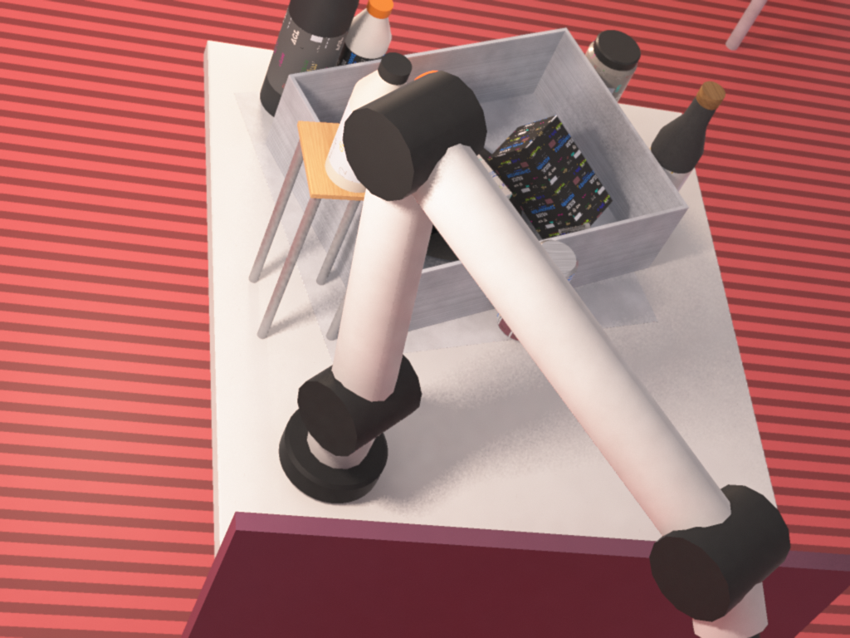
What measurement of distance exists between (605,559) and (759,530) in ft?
0.871

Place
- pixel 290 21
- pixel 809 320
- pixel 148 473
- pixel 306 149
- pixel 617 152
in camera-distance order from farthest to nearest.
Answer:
pixel 809 320 → pixel 148 473 → pixel 617 152 → pixel 290 21 → pixel 306 149

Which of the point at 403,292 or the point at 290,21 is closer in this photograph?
the point at 403,292

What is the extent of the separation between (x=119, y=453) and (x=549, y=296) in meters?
1.379

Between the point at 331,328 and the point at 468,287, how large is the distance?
0.538 feet

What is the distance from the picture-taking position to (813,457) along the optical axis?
3116 mm

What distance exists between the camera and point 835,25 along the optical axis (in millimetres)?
3913

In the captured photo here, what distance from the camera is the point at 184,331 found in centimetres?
285.3

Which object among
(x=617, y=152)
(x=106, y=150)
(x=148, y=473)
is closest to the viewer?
(x=617, y=152)

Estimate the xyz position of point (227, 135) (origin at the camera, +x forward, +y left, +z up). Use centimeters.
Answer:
(203.1, 23.6, 21.9)

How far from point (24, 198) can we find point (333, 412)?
141.2cm

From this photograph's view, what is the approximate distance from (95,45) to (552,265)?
75.33 inches

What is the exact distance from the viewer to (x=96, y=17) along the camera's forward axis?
321.7 centimetres

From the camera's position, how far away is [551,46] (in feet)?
7.086

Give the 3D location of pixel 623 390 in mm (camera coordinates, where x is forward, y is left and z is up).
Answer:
(1459, -171, -62)

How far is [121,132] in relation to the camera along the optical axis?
10.068 ft

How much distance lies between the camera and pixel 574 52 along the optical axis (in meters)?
2.139

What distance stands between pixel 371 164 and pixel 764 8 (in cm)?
261.0

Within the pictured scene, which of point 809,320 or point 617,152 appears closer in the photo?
point 617,152

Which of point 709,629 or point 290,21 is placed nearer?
point 709,629

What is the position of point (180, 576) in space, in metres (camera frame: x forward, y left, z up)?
(2.585, 0.373, -0.392)

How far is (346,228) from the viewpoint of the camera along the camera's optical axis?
1860 millimetres

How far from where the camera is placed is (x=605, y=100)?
2.107 m
